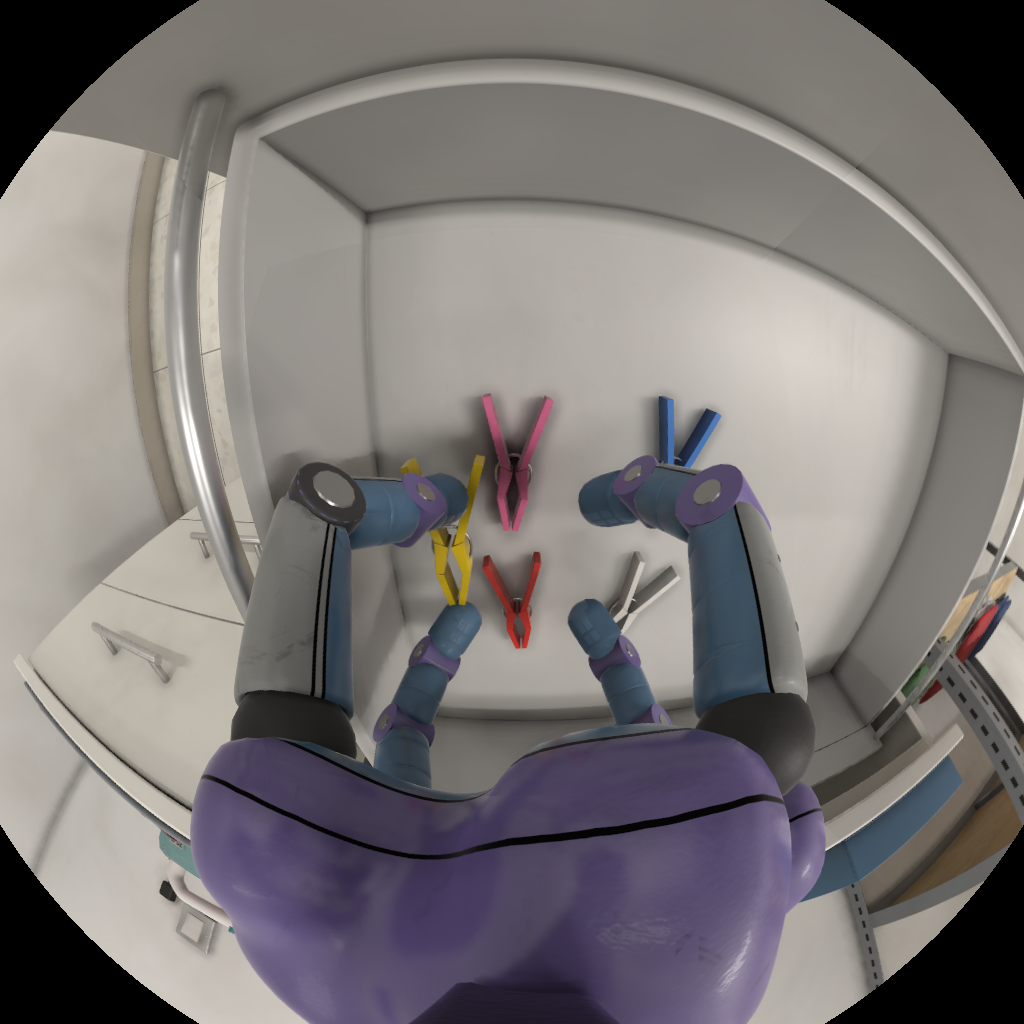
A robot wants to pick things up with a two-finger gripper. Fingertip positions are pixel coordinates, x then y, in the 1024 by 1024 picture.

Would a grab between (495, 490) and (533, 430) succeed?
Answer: No

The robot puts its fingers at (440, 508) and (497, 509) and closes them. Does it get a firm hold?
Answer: No

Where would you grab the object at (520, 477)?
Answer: [[476, 460], [550, 462]]

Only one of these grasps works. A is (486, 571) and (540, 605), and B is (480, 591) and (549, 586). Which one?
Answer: B

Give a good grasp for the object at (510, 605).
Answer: [[487, 602], [548, 598]]

